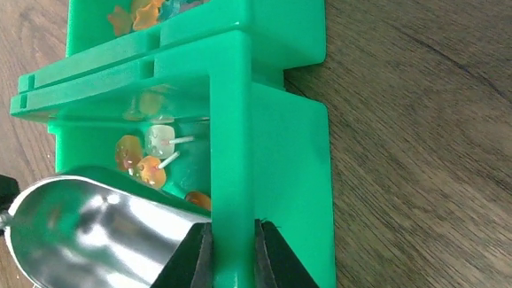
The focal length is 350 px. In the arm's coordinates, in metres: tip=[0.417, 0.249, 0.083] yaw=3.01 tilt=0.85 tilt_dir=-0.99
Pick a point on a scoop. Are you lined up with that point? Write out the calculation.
Scoop: at (95, 246)
Spot straight below the gripper: (292, 227)
Error right in the image ~ -0.081 m
Error up in the image ~ -0.013 m
Image right, in the arm's axes = (cos(yaw), sin(yaw)) = (cos(3.01), sin(3.01)) = (-0.991, 0.131)
Image up, in the arm's axes = (-sin(yaw), cos(yaw)) = (-0.131, -0.991)
Move = error right * image right + error up * image up = -0.081 * (-0.991, 0.131) + (-0.013) * (-0.131, -0.991) = (0.082, 0.002) m
Goal = tip + move = (0.417, 0.249) + (0.082, 0.002) = (0.499, 0.251) m
Distance to move = sqrt(0.082**2 + 0.002**2) = 0.082 m
Lined up (within 0.02 m)? 0.082 >= 0.02, so no
